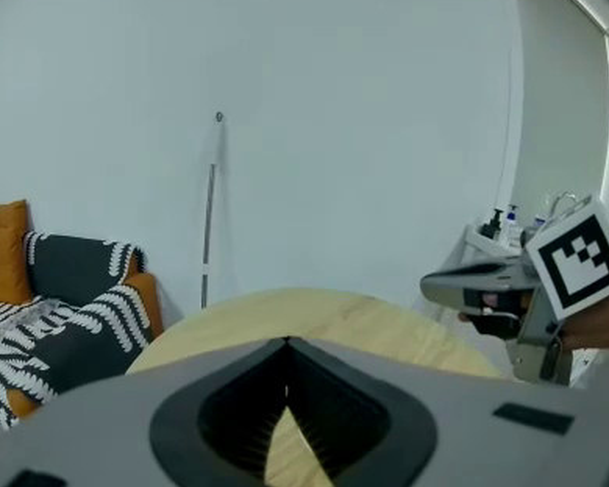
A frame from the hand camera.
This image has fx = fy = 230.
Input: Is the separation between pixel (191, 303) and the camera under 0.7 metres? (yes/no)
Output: no
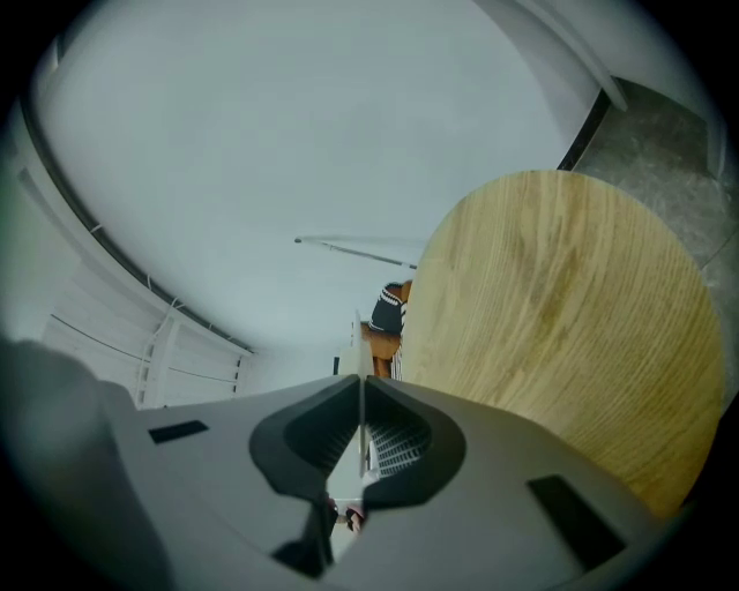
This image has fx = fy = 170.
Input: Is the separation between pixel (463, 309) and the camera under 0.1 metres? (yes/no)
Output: no
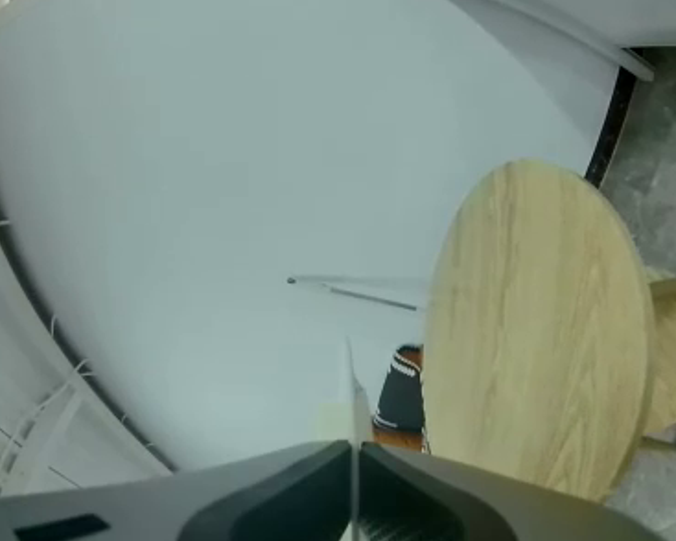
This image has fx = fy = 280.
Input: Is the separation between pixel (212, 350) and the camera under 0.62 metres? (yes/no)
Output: no
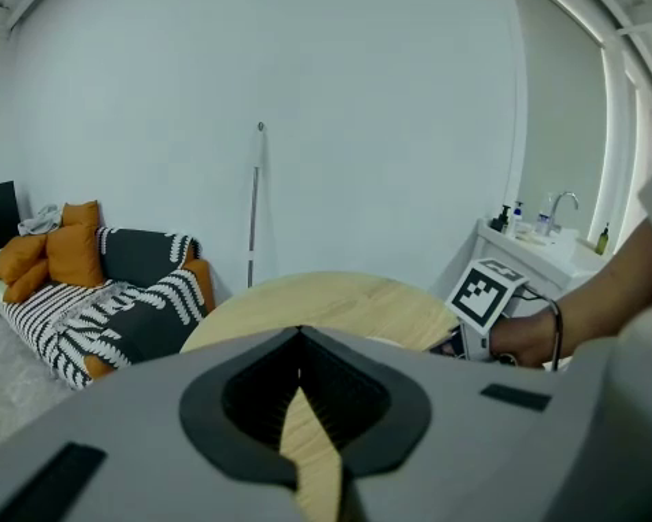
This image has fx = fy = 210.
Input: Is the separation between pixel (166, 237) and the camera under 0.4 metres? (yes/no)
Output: no
